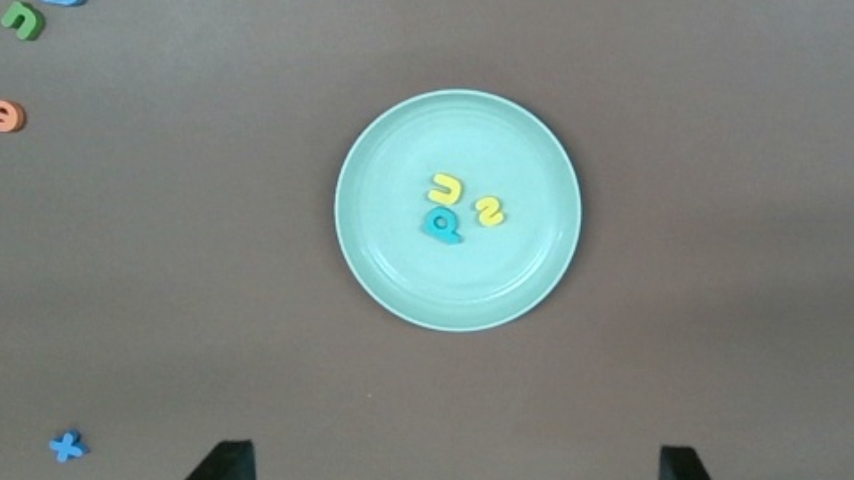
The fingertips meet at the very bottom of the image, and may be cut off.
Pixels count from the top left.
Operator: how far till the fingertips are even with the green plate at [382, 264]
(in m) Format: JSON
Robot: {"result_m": 0.413}
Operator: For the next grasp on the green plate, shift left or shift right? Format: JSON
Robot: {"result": "left"}
